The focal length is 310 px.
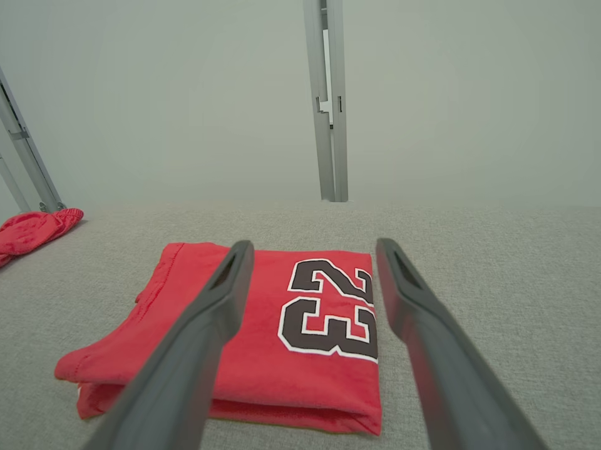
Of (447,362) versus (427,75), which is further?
(427,75)

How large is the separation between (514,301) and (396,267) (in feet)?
0.790

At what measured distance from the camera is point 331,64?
68.5 cm

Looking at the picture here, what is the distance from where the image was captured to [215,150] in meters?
0.872

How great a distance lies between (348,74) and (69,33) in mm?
775

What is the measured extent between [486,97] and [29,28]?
1218 mm

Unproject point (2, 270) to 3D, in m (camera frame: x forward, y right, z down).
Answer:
(0.426, -0.423, 0.065)

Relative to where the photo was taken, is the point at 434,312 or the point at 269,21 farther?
the point at 269,21

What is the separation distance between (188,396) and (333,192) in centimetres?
79.2

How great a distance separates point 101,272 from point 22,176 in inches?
39.59

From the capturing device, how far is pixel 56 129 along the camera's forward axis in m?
0.991

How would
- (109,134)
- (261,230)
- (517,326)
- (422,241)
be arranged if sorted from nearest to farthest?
(517,326), (422,241), (261,230), (109,134)

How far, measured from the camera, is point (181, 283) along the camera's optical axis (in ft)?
0.954

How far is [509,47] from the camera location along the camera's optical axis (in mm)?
577

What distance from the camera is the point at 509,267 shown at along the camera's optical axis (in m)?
0.308

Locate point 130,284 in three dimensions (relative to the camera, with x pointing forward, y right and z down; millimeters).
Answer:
(352, -193, 68)

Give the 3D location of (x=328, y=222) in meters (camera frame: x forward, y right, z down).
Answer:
(0.431, 0.040, -0.003)

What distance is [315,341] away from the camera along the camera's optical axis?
0.223 m

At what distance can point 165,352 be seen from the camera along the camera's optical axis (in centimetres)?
6.5

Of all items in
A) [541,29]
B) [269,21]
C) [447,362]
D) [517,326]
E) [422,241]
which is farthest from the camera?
[269,21]

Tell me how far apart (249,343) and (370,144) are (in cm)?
62.0

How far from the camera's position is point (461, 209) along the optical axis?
0.431 metres

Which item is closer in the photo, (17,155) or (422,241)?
(422,241)
